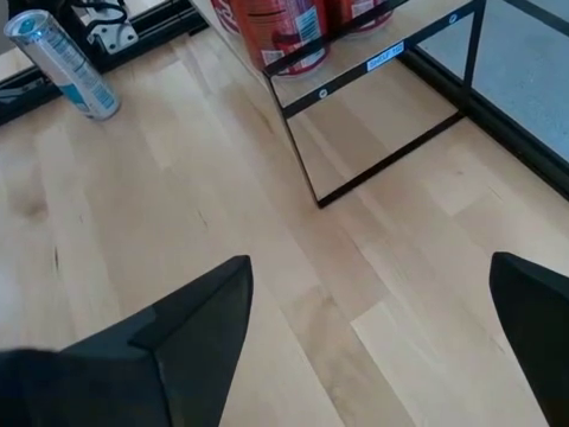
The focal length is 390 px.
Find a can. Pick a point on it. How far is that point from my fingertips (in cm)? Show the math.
Where the fingertips would meet: pixel (371, 278), depth ≈ 10.9 cm
Can: pixel (33, 30), depth ≈ 43.4 cm
Forward = object depth - fingertip depth = 43.4 - 10.9 = 32.5 cm
Right of the fingertips ≈ -35.1 cm
Down from the fingertips ≈ -22.6 cm
Straight-line distance = √(forward² + right² + down²) = √(32.5² + (-35.1)² + (-22.6)²) = 52.9 cm
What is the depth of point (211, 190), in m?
0.449
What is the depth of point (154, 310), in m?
0.072
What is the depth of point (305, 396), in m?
0.323
